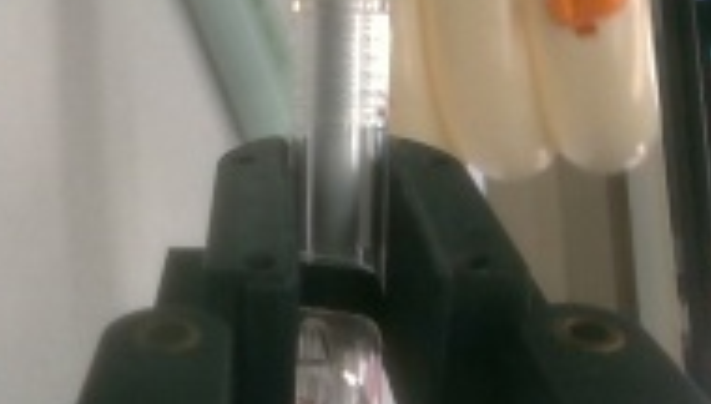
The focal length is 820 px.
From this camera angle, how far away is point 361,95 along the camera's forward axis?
0.272ft

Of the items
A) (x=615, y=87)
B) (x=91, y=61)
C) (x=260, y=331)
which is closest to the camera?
(x=260, y=331)

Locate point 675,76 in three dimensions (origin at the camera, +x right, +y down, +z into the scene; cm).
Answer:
(43.5, -17.5, 116.7)

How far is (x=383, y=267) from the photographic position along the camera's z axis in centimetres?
9.0

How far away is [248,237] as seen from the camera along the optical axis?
7.9 centimetres

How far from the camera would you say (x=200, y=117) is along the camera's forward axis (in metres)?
0.197

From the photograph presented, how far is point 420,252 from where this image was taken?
8.0cm

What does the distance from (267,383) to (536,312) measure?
0.025 m

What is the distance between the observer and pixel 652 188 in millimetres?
1652

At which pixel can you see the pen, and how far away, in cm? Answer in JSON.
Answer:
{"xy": [338, 76], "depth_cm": 8.2}

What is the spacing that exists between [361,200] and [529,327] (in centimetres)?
2.3

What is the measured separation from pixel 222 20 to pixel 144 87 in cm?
2.9

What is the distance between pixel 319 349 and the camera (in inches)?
3.44

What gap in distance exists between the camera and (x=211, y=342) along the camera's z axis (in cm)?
6.7

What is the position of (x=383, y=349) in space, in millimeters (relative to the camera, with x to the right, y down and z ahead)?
(3, 16, 90)

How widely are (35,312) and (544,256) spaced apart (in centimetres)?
170.6

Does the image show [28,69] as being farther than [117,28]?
No

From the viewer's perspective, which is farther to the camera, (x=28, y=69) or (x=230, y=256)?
(x=28, y=69)
